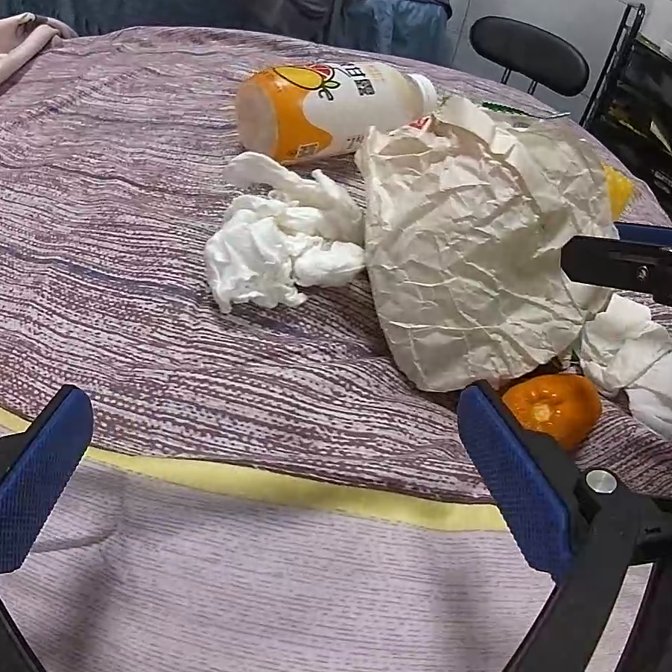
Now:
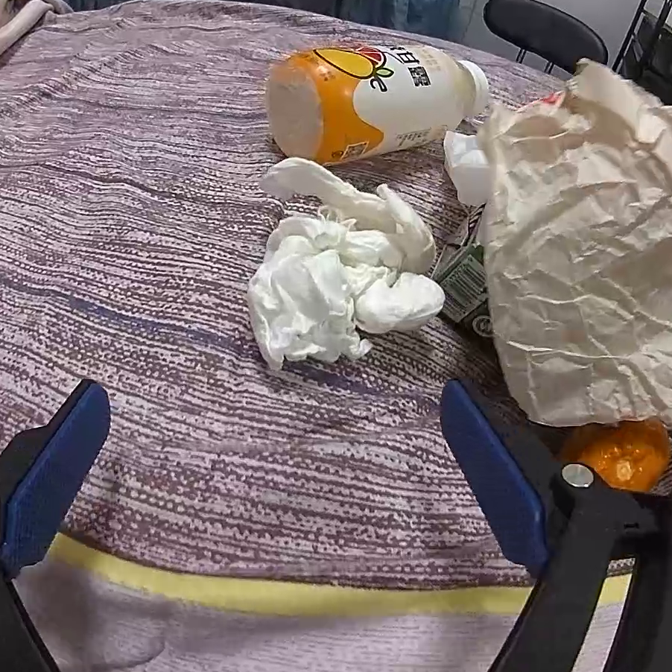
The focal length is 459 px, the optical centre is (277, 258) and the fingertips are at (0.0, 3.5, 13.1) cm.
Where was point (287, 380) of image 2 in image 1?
[236, 323]
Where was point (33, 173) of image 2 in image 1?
[41, 172]
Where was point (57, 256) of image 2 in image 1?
[60, 236]
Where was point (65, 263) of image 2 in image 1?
[66, 240]
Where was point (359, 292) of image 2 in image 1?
[296, 255]
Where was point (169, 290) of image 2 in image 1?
[148, 257]
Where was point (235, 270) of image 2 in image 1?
[201, 242]
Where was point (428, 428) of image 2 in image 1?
[353, 365]
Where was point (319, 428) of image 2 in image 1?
[258, 357]
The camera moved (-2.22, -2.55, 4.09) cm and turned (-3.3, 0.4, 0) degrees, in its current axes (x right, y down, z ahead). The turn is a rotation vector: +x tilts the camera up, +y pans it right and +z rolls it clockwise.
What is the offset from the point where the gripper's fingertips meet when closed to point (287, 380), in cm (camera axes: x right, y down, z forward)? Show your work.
Match in image 1: (236, 323)
Lens distortion: small
With the camera's turn undone = (236, 323) rotated by (3.3, -0.4, 0) degrees = (233, 296)
Shift in y = 296 - 380 = -84 px
Pixels from centre = 296 - 258 = 38 px
Depth = (focal length * move down - pixels from centre * move ahead) / shift = (459 * (-2.55) - 38 * 4.09) / (-84) = (-1170.45 - 155.42) / (-84) = -1325.87 / (-84) = 15.8 cm
Right of the camera = (x - centre x) * depth / focal length = (287 - 277) * 15.8 / 459 = 0.3 cm
Down from the camera = (y - centre y) * depth / focal length = (380 - 258) * 15.8 / 459 = 4.2 cm
Offset = (right, down, depth) - fingertips = (0.3, 4.2, 15.8) - (0.0, 3.5, 13.1) = (0.3, 0.7, 2.7) cm
Between the fingers? no
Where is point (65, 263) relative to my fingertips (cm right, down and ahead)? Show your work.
Match in image 1: (66, 240)
Lens distortion: large, but it has little effect on this depth
With the camera's turn undone = (66, 240) rotated by (3.3, -0.4, 0) degrees = (61, 213)
Shift in y = 213 - 263 = -50 px
Pixels from centre = 213 - 258 = -45 px
Depth = (focal length * move down - pixels from centre * move ahead) / shift = (459 * (-2.55) - (-45) * 4.09) / (-50) = (-1170.45 - (-184.05)) / (-50) = -986.4 / (-50) = 19.7 cm
Right of the camera: about -9.8 cm
Down from the camera: about 0.2 cm
Offset = (right, down, depth) - fingertips = (-9.8, 0.2, 19.7) - (0.0, 3.5, 13.1) = (-9.8, -3.3, 6.6) cm
Between the fingers? no
